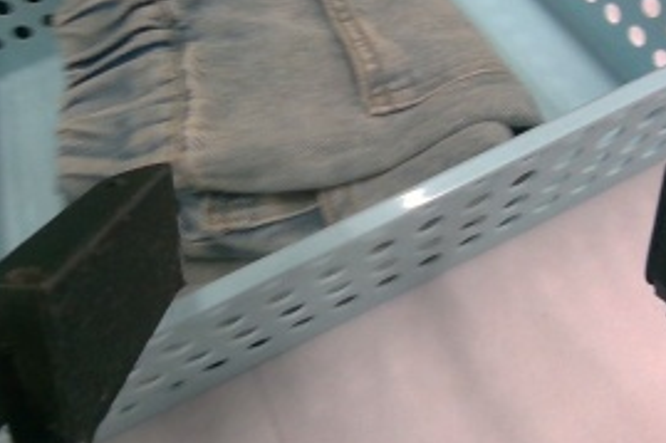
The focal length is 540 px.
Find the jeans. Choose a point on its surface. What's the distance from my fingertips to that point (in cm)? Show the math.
Where the fingertips would meet: pixel (405, 186), depth ≈ 11.2 cm
Jeans: pixel (281, 65), depth ≈ 19.1 cm
Ahead = object depth - fingertip depth = 19.1 - 11.2 = 7.9 cm
Right of the fingertips ≈ -3.8 cm
Down from the fingertips ≈ -3.8 cm
Straight-line distance = sqrt(ahead^2 + right^2 + down^2) = sqrt(7.9^2 + (-3.8)^2 + (-3.8)^2) = 9.6 cm
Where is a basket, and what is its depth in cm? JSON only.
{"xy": [632, 33], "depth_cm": 21.9}
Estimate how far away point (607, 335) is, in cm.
17.9
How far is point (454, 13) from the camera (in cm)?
20.8
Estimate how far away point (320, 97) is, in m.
0.18
